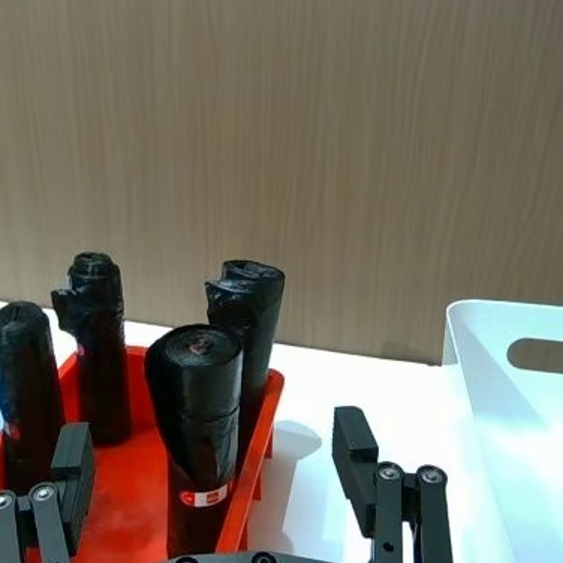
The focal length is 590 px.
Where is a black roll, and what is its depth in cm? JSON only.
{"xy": [87, 307], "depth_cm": 44.1}
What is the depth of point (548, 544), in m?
0.401
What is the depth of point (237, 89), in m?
0.567
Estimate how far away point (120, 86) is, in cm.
60.3
